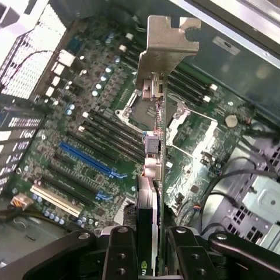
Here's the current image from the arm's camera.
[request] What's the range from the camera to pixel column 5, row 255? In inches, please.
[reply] roughly 10.3 in
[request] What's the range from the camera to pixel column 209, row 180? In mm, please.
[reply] roughly 373 mm
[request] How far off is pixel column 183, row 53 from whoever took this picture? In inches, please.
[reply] roughly 4.1 in
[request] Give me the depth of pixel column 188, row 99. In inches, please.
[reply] roughly 14.2 in
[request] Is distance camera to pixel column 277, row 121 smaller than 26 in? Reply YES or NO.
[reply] YES
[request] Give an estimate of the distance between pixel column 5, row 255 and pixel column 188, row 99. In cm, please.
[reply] roughly 32.1 cm
